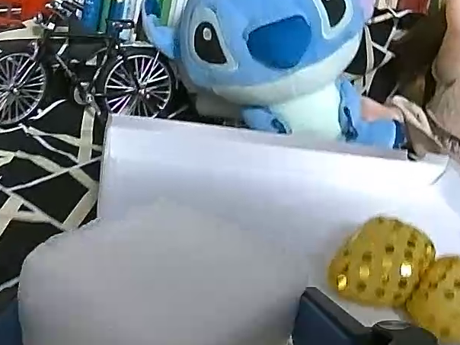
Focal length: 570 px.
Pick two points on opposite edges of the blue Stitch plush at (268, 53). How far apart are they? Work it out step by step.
Real size ≈ 14.9 cm
Opposite edges: (180, 71), (361, 35)
Size in pixels = √((361 − 180)² + (71 − 35)²) = 185 px
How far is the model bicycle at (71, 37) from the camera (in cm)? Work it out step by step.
Real size ≈ 8.9 cm
Opposite edges: (69, 1), (77, 103)
Size in pixels = √((77 − 69)² + (103 − 1)²) = 102 px
Distance = focal length × real size ÷ size in pixels = 570 × 8.9 ÷ 102 = 49.7 cm
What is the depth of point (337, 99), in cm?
45.4
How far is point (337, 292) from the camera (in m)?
0.318
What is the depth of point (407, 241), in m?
0.320
